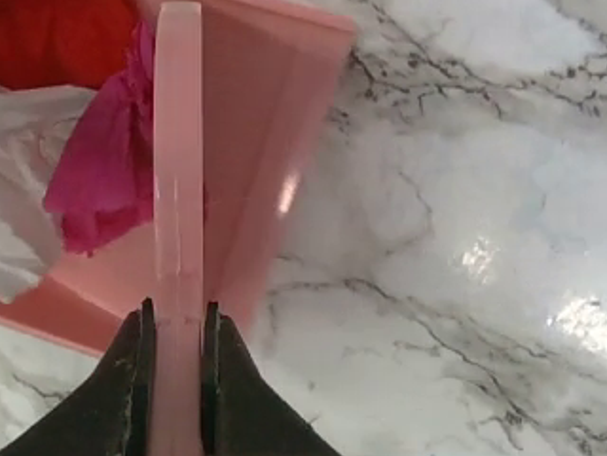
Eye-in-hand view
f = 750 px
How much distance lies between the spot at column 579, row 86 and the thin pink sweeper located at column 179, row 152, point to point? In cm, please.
13.3
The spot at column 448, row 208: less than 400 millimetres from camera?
yep
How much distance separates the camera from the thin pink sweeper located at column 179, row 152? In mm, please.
144
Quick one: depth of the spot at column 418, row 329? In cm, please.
26.2
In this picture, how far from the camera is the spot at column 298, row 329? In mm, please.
276
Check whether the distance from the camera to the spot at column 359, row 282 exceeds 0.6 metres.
nope
